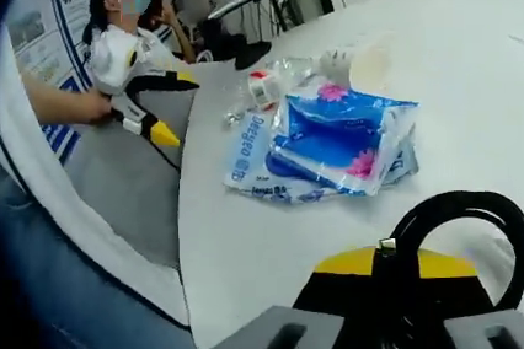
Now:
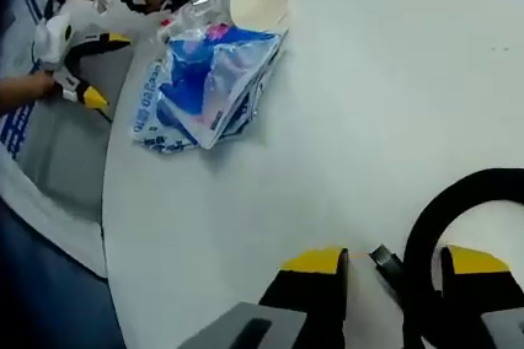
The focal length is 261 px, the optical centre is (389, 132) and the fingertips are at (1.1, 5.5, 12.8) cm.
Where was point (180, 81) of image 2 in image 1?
[298, 135]
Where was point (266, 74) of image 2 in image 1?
[410, 134]
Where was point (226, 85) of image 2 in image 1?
[388, 142]
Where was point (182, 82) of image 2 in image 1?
[303, 137]
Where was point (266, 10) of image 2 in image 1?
[372, 77]
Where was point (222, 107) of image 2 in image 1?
[386, 161]
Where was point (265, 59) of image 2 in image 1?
[411, 123]
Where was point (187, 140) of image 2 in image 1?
[333, 190]
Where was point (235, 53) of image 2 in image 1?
[396, 115]
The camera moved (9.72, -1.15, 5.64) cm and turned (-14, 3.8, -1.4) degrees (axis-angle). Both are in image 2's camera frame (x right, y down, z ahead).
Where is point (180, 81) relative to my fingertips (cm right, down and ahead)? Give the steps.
Match in image 1: (298, 135)
Lens distortion: too large to triangulate
Estimated depth ≈ 18.5 cm
Right of the camera ≈ -20.0 cm
Down from the camera ≈ -4.9 cm
From the fingertips = (right, down, depth) - fingertips = (-20.0, -4.9, 18.5) - (1.1, 5.5, 12.8) = (-21.1, -10.4, 5.7) cm
Would the fingertips close on that exact spot? no
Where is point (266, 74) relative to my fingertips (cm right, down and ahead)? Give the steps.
Match in image 1: (410, 134)
Lens distortion: too large to triangulate
Estimated depth ≈ 18.5 cm
Right of the camera ≈ -9.7 cm
Down from the camera ≈ -4.6 cm
From the fingertips = (right, down, depth) - fingertips = (-9.7, -4.6, 18.5) - (1.1, 5.5, 12.8) = (-10.8, -10.1, 5.7) cm
Would the fingertips close on that exact spot? no
